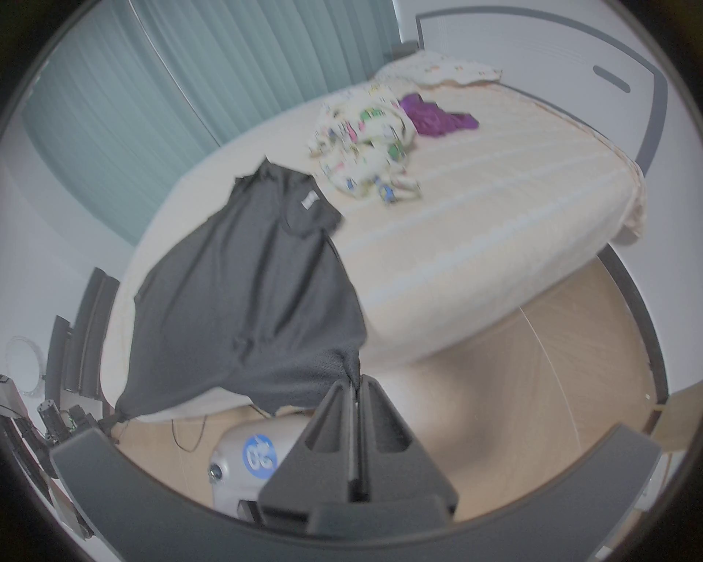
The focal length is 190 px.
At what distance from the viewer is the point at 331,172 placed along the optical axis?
299 mm

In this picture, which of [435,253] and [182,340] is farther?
[182,340]

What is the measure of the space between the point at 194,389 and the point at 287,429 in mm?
205

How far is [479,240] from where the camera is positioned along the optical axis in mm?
209

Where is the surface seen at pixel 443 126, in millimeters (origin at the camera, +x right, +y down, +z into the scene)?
(204, -342, 320)

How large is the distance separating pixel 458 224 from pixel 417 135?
297mm

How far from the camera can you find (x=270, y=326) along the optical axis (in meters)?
0.214

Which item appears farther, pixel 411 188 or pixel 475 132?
pixel 475 132

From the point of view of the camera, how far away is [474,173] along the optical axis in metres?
0.260

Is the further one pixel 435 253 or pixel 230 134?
pixel 230 134

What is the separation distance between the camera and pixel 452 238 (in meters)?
0.217

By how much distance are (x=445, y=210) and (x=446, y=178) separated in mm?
82

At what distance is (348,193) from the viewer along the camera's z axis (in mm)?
295

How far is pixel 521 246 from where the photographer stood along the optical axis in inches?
7.71

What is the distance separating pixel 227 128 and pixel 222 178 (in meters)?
1.086

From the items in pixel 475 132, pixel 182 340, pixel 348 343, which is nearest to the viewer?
pixel 348 343

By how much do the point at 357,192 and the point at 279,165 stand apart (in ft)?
0.801

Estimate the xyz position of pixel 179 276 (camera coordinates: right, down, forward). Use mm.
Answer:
(-377, -12, 329)

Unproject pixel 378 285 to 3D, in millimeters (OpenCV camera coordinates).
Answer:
(32, 5, 214)

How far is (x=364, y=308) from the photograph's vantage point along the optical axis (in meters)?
0.209

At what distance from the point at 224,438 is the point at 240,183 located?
646 mm

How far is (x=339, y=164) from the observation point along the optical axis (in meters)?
0.298

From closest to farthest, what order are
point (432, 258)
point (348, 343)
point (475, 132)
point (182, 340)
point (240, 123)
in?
point (348, 343) < point (432, 258) < point (182, 340) < point (475, 132) < point (240, 123)
